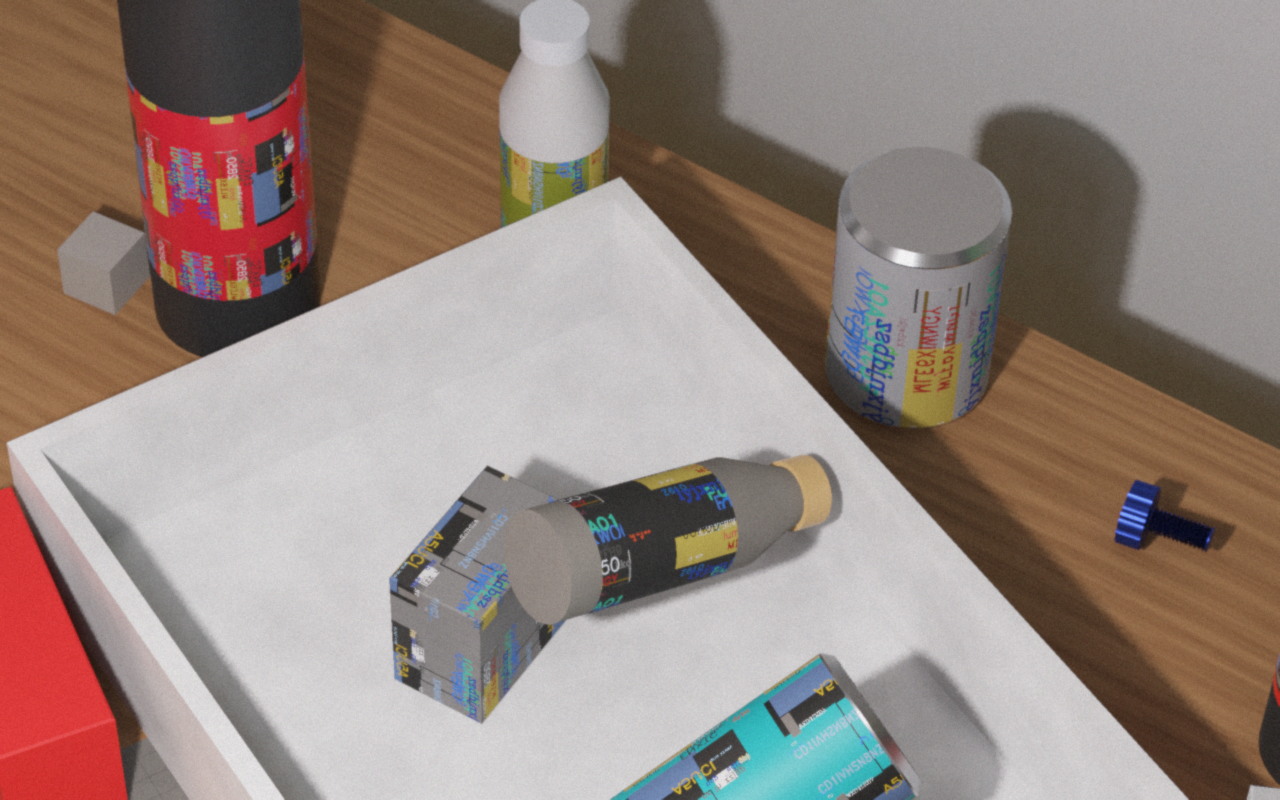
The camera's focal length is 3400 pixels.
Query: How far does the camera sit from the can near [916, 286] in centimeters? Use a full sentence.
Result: The camera is separated from the can near [916, 286] by 144 centimetres.
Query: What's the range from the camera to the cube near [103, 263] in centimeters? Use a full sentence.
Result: The depth of the cube near [103, 263] is 153 centimetres.
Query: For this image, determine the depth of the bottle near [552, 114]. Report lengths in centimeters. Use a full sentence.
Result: The camera sees the bottle near [552, 114] at a depth of 148 centimetres.
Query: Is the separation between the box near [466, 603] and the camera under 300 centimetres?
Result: yes
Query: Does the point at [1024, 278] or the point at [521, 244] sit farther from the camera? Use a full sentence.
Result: Comparing the point at [1024, 278] with the point at [521, 244], the object at greater depth is the point at [1024, 278].
